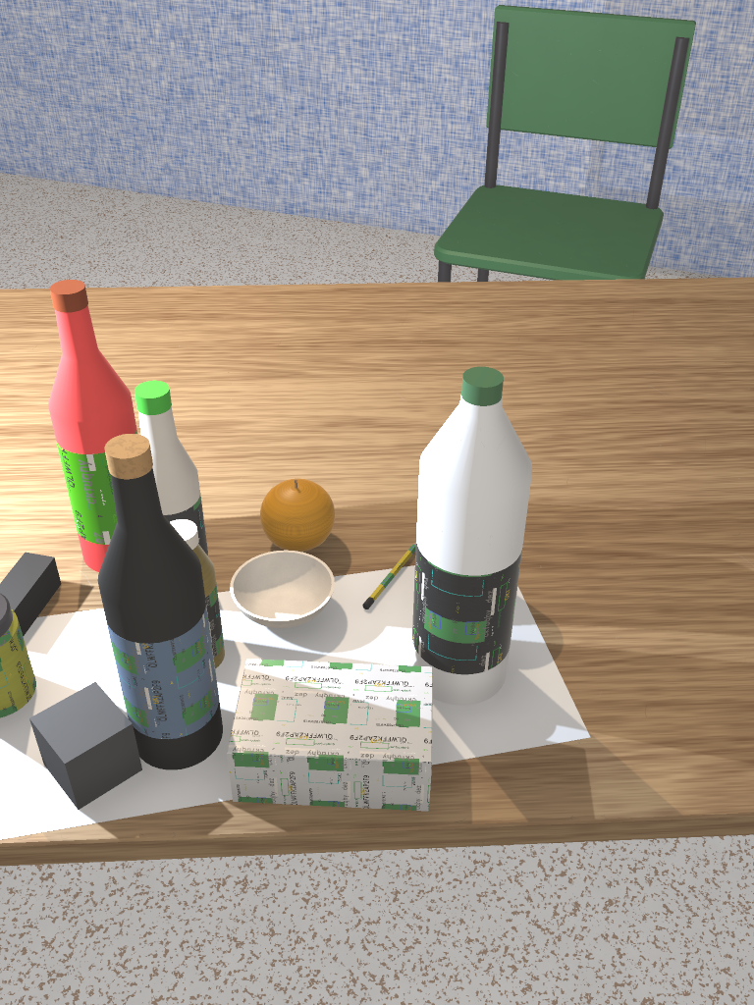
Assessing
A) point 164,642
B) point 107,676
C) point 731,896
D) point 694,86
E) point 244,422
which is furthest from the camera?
point 694,86

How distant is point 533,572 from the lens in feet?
3.355

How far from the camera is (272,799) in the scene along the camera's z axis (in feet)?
2.608

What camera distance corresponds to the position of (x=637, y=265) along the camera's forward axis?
201.4 cm

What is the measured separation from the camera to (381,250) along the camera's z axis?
317.8 cm

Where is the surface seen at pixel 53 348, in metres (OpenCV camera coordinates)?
(-0.452, -0.215, 1.385)

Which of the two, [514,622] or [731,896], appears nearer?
[514,622]

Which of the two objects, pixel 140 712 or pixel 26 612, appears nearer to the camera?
pixel 140 712

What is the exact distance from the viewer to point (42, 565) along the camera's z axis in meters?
0.971

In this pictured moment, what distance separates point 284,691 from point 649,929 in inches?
33.37

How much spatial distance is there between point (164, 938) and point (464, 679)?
30.08 inches

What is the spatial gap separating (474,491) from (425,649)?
0.185 metres

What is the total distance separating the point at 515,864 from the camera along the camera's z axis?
145.5cm

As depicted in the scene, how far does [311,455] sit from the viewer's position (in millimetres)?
1185

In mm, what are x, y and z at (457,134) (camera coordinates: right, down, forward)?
(250, -1136, 3060)

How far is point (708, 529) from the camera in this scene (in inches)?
42.53

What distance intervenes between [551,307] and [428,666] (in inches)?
32.34

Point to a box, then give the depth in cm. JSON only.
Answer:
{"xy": [333, 735], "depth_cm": 77.6}
